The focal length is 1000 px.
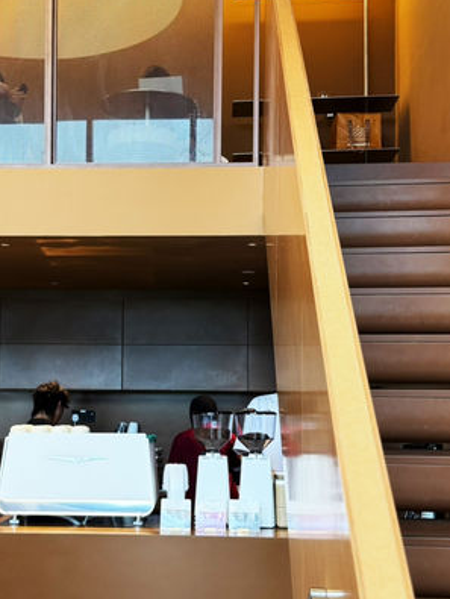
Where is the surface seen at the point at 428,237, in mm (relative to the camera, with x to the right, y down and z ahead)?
(772, -234, 3907)

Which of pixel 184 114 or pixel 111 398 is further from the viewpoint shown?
pixel 111 398

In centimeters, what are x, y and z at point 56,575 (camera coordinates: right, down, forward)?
(-72, 118, 420)

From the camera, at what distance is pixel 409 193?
4.19m

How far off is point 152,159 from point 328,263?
9.81 ft

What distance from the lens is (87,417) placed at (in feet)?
24.8

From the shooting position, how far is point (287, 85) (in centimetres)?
319

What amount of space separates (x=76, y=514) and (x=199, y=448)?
130 cm

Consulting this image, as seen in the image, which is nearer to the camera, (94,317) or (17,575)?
(17,575)

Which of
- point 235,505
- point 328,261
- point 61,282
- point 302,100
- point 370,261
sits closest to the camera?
point 328,261

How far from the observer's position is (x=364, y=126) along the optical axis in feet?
24.1

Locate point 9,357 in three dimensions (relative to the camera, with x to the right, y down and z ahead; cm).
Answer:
(-165, 44, 757)

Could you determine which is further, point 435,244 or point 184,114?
point 184,114

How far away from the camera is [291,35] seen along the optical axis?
359cm

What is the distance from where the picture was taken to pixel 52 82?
5.00m

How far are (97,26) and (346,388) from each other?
382 centimetres

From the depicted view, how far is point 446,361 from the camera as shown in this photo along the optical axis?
3.16 m

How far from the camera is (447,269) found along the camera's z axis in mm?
3650

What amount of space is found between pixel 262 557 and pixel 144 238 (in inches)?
66.3

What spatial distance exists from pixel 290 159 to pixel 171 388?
177 inches

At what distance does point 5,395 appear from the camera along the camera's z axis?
785cm

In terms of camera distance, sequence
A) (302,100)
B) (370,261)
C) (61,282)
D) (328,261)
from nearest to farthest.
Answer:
(328,261) → (302,100) → (370,261) → (61,282)

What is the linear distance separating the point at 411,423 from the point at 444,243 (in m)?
1.26
